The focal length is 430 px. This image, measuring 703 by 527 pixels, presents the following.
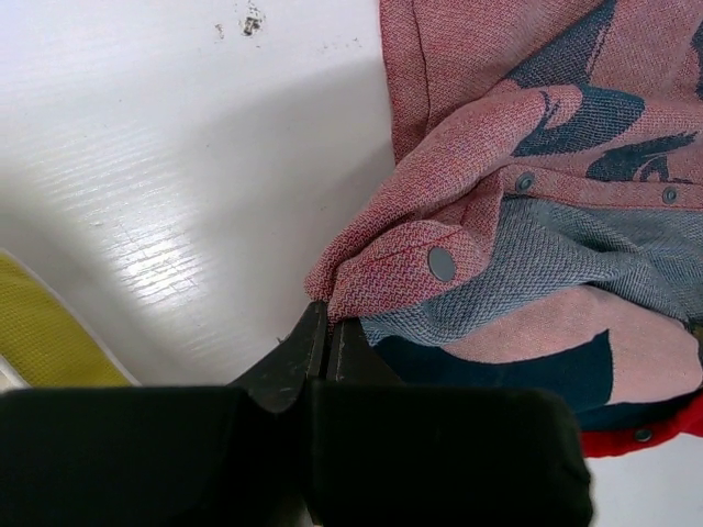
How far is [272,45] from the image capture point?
0.21 metres

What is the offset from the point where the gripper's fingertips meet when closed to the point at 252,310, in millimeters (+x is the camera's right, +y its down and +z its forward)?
(-47, 6, 79)

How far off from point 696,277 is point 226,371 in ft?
0.99

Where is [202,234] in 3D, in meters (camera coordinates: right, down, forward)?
(-0.075, -0.017, 0.216)

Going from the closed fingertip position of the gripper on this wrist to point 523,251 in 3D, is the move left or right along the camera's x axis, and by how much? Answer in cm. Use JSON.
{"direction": "right", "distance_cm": 8.1}

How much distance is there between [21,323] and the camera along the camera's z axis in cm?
14.2

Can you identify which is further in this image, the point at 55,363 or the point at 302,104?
the point at 302,104

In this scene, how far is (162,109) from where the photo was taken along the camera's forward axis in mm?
203

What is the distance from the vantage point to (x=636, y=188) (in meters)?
0.26

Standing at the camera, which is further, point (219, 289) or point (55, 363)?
point (219, 289)

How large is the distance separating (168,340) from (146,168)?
8.6 cm

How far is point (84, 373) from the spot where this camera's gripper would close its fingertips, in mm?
90

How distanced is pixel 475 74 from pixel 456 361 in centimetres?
14.9

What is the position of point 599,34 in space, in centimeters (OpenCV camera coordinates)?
(13.5, -12.7, 23.3)

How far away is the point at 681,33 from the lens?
25.4 centimetres

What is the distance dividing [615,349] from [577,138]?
118mm

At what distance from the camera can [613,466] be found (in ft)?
1.03

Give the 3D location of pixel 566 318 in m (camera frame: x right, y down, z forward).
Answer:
(0.112, 0.027, 0.224)

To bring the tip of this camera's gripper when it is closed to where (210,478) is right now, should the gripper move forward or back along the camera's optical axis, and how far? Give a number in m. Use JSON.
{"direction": "back", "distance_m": 0.115}

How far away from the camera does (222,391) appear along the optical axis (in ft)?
0.12

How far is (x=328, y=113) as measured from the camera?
0.23 meters

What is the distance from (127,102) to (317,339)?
0.16 m

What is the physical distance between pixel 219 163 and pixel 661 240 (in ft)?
0.86

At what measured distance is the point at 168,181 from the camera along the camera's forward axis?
0.21 meters
